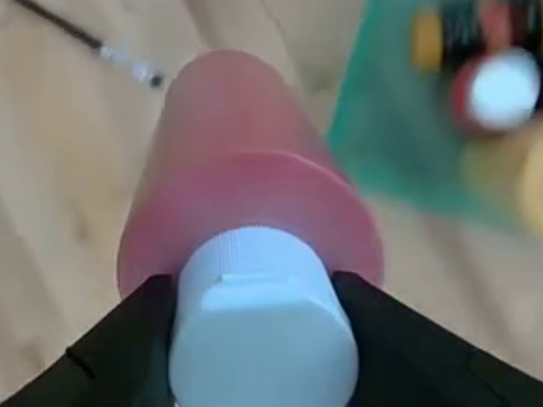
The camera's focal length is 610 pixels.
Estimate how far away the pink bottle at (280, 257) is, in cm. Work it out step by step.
Physical size: about 4.8 cm
Opposite edges: (130, 217), (378, 283)
Apparent size = sqrt((378 - 130)^2 + (283 - 217)^2) = 257 px
Depth = focal length * physical size / apparent size = 610 * 4.8 / 257 = 11.4 cm
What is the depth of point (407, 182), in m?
0.37
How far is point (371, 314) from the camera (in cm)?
8.8
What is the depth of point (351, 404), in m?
0.09
